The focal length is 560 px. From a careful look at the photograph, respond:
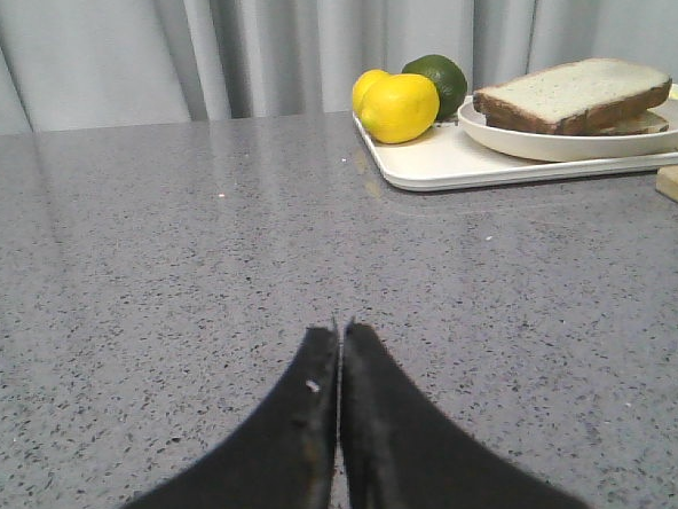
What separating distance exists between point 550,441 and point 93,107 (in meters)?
0.643

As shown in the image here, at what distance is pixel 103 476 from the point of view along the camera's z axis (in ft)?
0.654

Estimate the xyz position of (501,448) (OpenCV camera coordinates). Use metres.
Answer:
(0.056, 0.067, 0.200)

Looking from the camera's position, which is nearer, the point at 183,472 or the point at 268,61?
the point at 183,472

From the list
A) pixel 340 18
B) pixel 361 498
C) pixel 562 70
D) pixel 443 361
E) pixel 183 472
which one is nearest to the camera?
pixel 183 472

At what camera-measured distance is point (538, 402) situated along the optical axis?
218 mm

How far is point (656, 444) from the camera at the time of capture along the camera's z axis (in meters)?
0.197

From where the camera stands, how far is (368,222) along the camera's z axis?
37.8 cm

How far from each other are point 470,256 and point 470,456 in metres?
0.262

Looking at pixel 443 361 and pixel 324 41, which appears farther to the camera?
pixel 324 41

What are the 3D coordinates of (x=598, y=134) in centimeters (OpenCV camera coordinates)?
(20.6, -9.5, 44.6)

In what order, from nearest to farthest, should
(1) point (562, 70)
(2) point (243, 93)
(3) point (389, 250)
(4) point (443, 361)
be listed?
(4) point (443, 361) < (3) point (389, 250) < (1) point (562, 70) < (2) point (243, 93)

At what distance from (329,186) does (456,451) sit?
384mm

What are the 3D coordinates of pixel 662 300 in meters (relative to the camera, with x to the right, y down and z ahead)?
(0.156, 0.022, 0.275)

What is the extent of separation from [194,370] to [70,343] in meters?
0.071

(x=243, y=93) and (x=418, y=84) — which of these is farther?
(x=243, y=93)

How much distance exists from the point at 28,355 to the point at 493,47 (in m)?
0.624

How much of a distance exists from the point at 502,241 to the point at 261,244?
14.9cm

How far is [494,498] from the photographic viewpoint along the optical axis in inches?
2.47

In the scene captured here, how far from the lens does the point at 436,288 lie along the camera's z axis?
297 mm

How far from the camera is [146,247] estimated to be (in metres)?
0.369

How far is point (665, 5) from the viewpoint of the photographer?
696mm

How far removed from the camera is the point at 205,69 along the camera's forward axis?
0.664 metres
